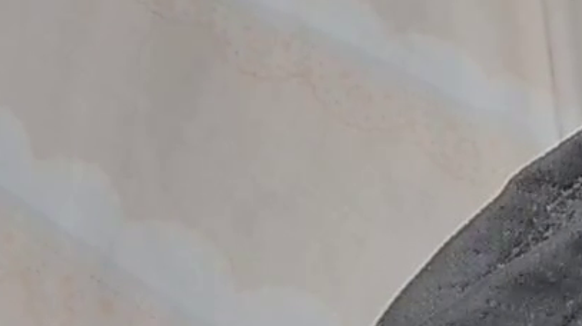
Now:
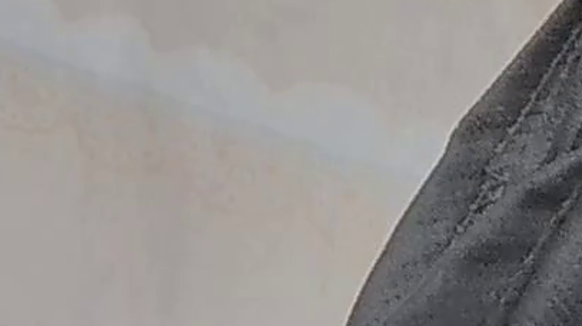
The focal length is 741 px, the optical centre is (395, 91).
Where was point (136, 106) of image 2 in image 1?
[93, 274]
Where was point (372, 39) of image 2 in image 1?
[354, 247]
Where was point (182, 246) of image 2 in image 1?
out of view
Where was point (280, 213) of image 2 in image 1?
out of view
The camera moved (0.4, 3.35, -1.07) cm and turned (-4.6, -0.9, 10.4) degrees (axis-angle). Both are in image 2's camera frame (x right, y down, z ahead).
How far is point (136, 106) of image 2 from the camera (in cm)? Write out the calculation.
Same point in image 1: (93, 274)
Lens distortion: too large to triangulate
Depth by eye ≈ 16.1 cm
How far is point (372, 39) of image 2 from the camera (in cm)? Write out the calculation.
Same point in image 1: (354, 247)
Lens distortion: small
Corrected for the turn = (354, 247) rotated by (4.6, 0.9, -10.4) degrees = (389, 190)
Shift in y = 190 - 39 = 151 px
Pixels from centre = 190 - 91 = 99 px
Depth = (focal length * move down - pixels from centre * move ahead) / shift = (741 * 3.35 - 99 * (-1.07)) / 151 = (2482.35 - (-105.93)) / 151 = 2588.28 / 151 = 17.1 cm
